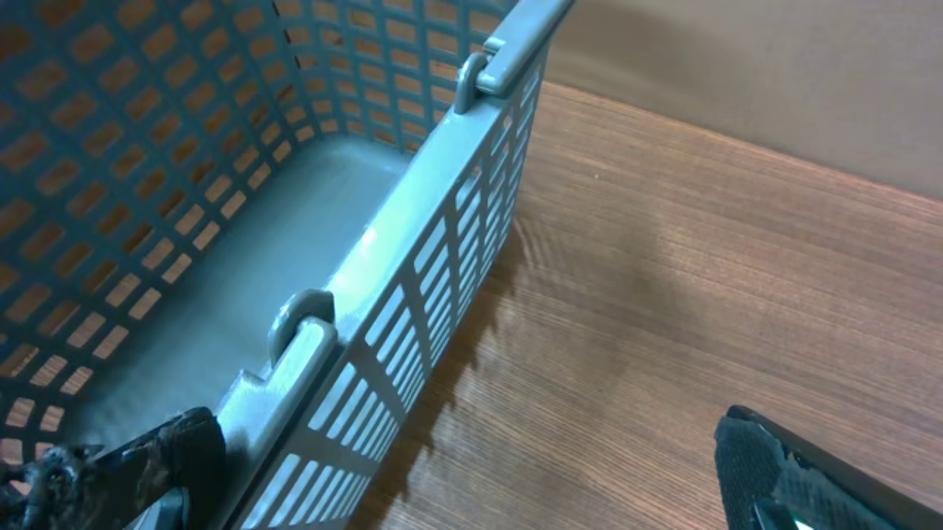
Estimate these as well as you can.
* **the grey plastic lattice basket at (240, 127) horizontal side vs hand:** left
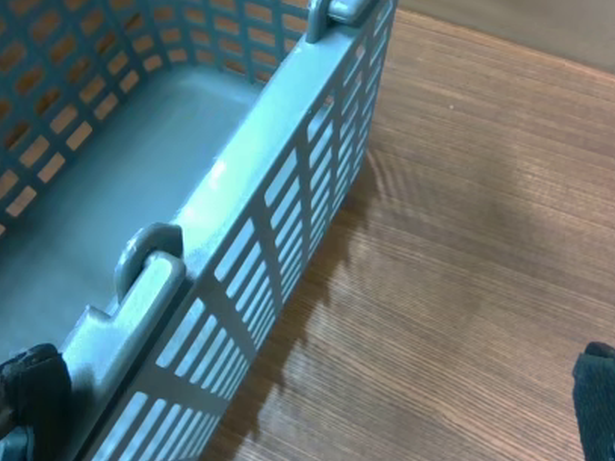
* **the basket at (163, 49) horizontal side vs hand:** left
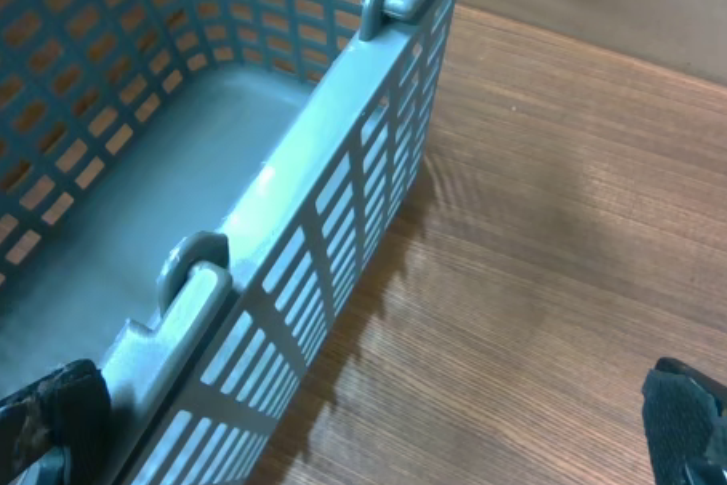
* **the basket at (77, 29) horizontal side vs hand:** left
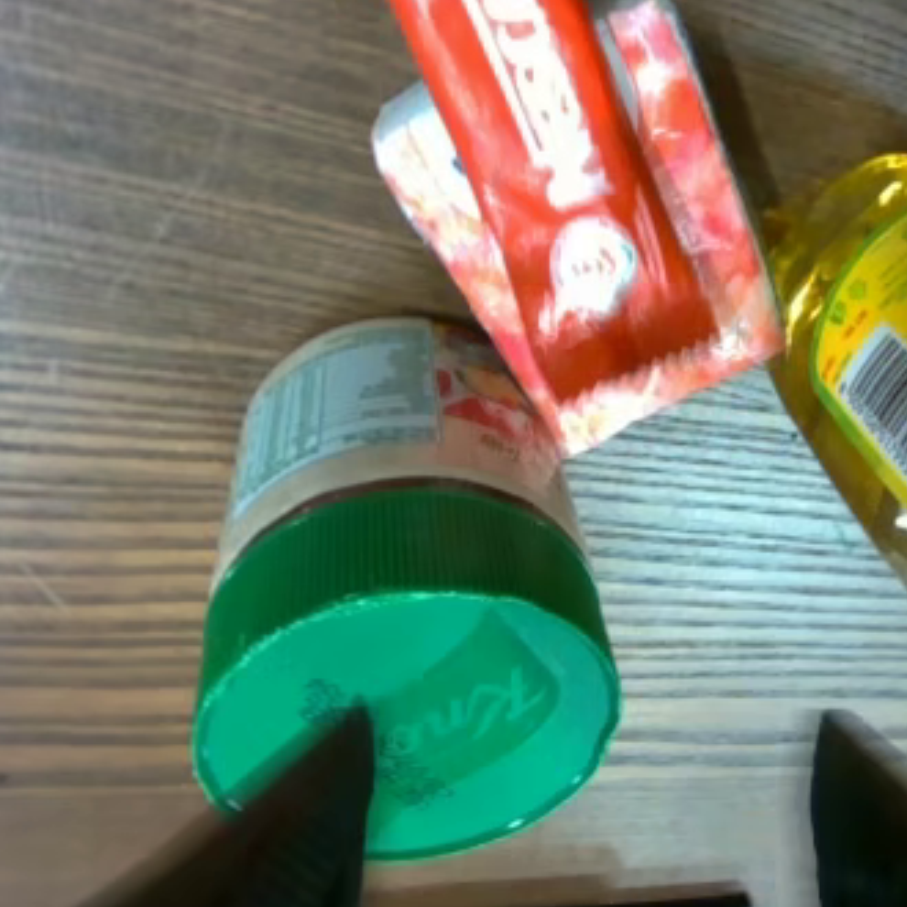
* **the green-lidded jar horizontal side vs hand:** left
